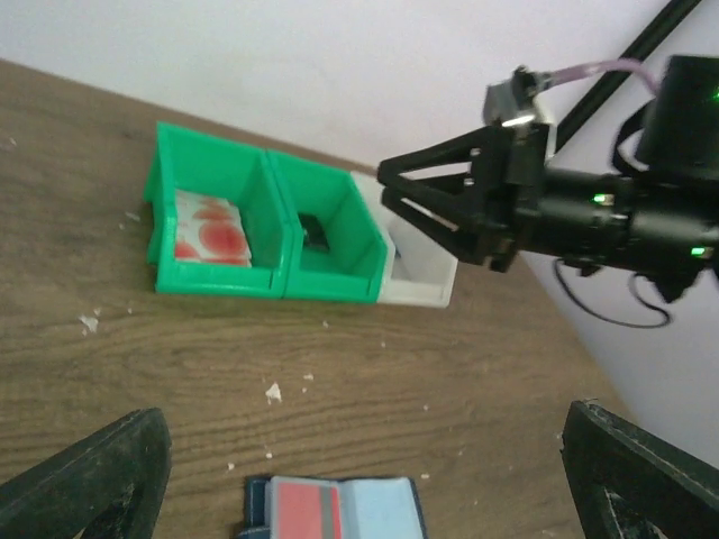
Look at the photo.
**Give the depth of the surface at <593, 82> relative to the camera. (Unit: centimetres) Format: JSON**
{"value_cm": 85.3}

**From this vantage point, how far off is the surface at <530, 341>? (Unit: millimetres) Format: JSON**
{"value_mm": 693}

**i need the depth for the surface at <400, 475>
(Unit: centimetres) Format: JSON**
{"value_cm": 41.1}

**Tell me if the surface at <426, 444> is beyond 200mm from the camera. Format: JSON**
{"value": true}

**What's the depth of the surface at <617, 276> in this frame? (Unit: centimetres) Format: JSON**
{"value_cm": 80.3}

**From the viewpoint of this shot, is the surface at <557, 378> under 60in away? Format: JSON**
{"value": true}

